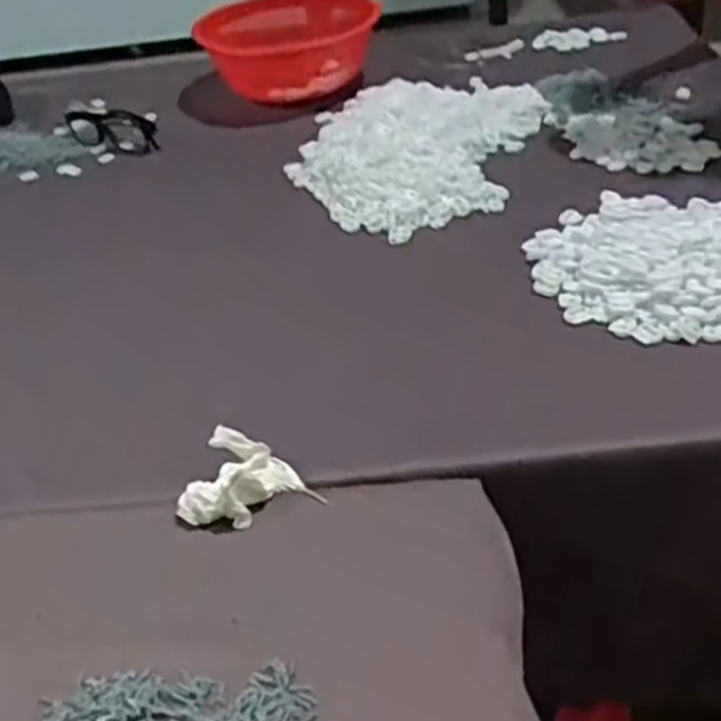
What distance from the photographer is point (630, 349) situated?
0.681 meters

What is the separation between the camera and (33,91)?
1260 mm

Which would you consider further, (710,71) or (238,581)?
(710,71)

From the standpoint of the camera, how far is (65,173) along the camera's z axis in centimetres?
107.5

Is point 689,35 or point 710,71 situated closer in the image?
point 710,71

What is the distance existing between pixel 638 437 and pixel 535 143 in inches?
19.48

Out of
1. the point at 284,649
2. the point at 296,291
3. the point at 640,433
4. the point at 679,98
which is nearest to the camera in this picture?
the point at 284,649

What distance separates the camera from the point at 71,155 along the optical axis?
1.099 m

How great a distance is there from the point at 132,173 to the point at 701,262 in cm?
65.8

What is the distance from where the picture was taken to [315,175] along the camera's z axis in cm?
96.1

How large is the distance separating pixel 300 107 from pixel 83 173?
0.296m

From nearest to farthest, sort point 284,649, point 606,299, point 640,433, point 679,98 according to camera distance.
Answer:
point 284,649, point 640,433, point 606,299, point 679,98

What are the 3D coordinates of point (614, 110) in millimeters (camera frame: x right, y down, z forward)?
(286, -280, 1007)

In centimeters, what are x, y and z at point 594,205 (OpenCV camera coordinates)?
(22.4, -14.8, 85.4)

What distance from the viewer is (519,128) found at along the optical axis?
3.326ft

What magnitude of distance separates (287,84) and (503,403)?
0.655 meters

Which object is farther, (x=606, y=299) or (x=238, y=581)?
(x=606, y=299)

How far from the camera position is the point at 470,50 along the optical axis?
120.5 centimetres

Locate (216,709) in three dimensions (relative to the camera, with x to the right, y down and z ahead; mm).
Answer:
(-75, 182, 459)

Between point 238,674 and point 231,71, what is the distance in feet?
2.853

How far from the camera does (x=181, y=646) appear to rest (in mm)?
498

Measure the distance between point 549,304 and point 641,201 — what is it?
17.4 cm

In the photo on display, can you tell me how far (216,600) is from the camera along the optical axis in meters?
0.522
